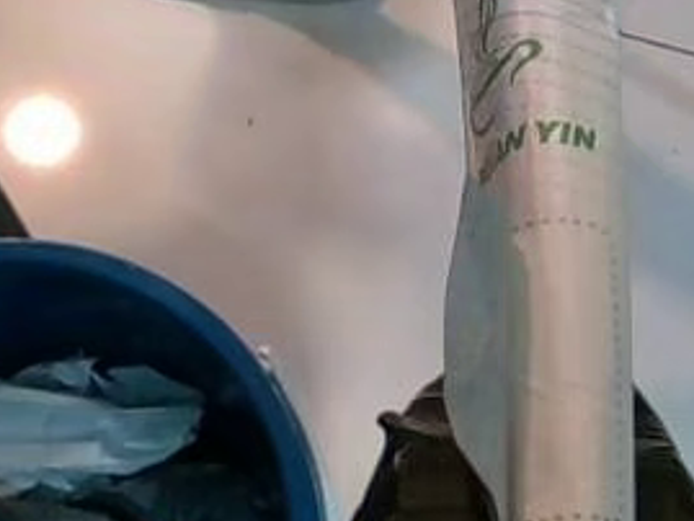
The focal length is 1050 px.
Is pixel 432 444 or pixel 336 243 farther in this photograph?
pixel 336 243

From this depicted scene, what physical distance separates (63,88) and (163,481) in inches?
17.88

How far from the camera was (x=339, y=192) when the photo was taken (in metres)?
0.848

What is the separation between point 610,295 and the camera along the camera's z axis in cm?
6.8

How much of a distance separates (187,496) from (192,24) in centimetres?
49.7

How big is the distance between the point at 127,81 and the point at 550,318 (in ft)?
2.874

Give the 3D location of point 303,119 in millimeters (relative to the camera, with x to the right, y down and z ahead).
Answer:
(-35, -117, 882)

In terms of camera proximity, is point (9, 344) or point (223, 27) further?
point (223, 27)

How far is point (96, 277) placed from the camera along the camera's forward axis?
1.705ft

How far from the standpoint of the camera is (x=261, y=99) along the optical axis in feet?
2.931

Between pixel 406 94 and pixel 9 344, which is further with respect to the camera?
pixel 406 94

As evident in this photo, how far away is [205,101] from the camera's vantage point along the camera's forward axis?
895mm

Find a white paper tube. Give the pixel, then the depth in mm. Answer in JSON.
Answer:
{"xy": [543, 321], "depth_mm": 67}

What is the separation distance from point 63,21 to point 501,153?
36.10 inches

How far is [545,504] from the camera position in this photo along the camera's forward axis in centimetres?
6.4

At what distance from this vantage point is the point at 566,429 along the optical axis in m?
0.065

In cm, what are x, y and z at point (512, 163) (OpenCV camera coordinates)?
(1.2, -0.7, 7.3)

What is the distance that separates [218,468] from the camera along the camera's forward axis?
0.574 meters
